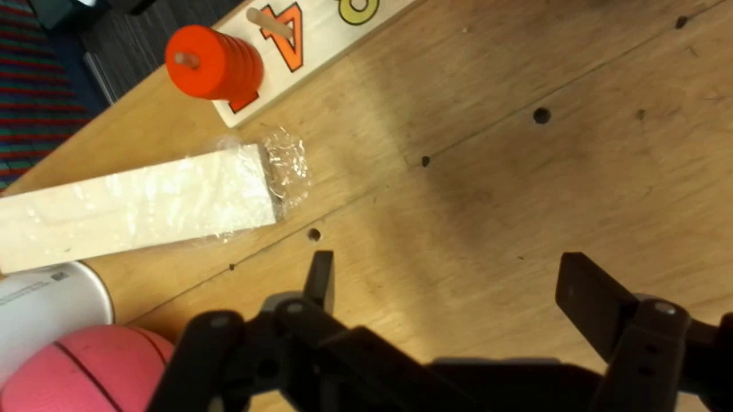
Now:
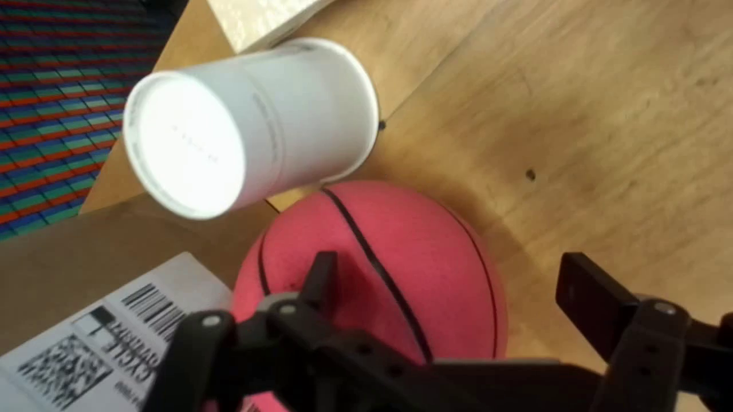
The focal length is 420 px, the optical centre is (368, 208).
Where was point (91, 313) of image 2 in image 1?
out of view
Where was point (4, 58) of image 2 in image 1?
out of view
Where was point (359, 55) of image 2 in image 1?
[103, 283]
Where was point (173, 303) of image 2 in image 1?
out of view
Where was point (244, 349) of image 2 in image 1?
on the gripper
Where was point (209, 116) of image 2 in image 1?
out of view
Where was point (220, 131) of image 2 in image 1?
out of view
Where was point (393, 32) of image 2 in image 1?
[126, 279]
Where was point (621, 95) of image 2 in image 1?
hidden
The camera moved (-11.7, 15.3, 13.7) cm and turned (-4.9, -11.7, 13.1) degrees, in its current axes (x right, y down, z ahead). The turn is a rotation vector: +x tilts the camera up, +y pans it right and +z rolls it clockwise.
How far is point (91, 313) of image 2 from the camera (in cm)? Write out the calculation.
In image 1: out of view, so can't triangulate
Estimated depth: about 14.8 cm
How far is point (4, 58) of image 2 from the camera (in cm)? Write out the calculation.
In image 1: out of view, so can't triangulate
Estimated depth: about 75.8 cm
